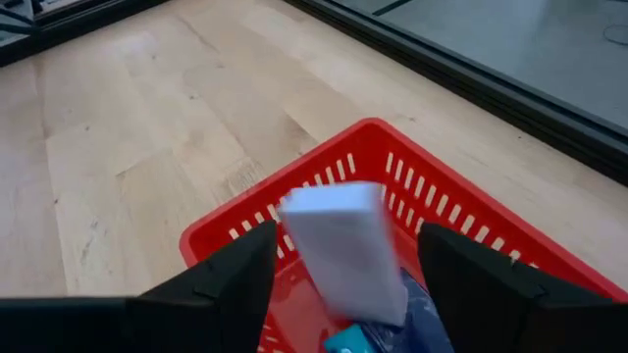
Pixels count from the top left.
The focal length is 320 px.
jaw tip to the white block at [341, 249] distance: 0.006 metres.
